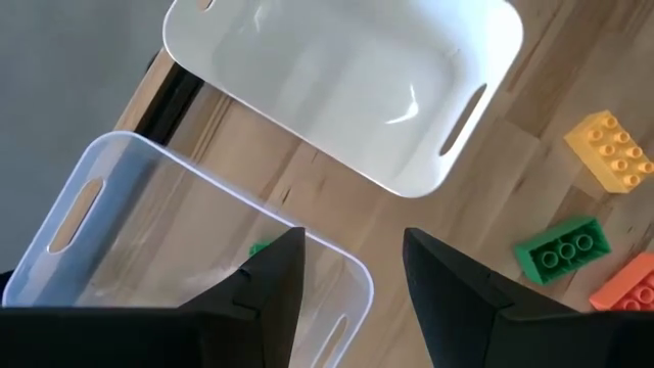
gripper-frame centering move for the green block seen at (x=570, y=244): Right 185 millimeters, then down 79 millimeters.
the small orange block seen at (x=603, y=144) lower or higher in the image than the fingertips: Higher.
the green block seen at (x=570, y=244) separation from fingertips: 244 millimeters.
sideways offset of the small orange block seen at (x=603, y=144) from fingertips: Right 216 millimeters.
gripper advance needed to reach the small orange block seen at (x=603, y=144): 171 millimeters.
